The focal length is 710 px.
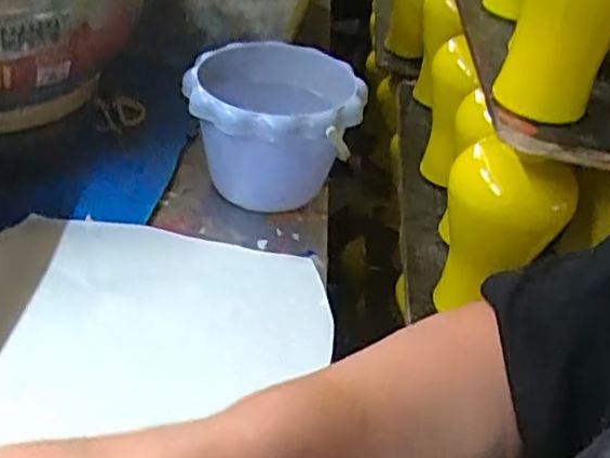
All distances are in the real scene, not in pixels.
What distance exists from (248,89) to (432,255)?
270 millimetres

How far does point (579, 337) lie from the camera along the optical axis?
347 mm

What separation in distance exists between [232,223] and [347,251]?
66.3 centimetres

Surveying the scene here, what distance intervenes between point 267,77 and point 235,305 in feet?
0.878

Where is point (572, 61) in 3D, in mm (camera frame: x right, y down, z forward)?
(229, -144, 618)

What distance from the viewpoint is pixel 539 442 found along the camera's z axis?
1.196 feet

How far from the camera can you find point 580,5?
54.5cm

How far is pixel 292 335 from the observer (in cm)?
55.3

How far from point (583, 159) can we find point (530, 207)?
0.089 m

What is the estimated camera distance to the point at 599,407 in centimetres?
35.3

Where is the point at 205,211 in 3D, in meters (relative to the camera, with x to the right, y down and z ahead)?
(-0.094, -0.017, 0.661)

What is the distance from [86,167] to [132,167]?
1.71 inches

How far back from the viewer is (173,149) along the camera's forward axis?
73.5cm

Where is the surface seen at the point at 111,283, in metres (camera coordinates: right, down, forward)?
(-0.151, 0.043, 0.544)

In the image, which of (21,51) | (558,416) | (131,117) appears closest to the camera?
(558,416)

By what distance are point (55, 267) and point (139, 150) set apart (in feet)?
0.642

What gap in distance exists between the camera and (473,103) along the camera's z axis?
72.5 centimetres

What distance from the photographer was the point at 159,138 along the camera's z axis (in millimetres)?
736

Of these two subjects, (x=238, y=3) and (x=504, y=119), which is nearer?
(x=504, y=119)

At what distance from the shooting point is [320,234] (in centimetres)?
64.3

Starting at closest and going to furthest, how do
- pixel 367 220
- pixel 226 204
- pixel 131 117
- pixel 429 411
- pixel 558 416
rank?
1. pixel 429 411
2. pixel 558 416
3. pixel 226 204
4. pixel 131 117
5. pixel 367 220

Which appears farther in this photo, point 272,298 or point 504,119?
point 272,298

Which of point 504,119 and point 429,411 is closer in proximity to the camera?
point 429,411
